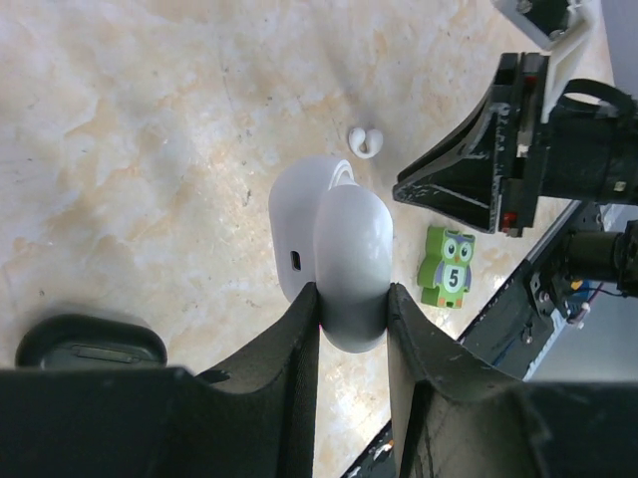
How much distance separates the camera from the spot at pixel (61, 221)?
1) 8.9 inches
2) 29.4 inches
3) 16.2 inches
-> 1)
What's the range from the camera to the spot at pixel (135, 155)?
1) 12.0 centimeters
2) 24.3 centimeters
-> 2)
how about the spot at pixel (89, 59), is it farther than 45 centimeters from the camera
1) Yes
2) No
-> 2)
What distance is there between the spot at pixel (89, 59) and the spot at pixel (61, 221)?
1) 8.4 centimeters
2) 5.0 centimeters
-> 1)
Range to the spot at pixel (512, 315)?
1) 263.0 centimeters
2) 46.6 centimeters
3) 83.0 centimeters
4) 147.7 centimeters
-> 2)
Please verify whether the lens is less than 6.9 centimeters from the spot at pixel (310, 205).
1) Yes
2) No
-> 2)
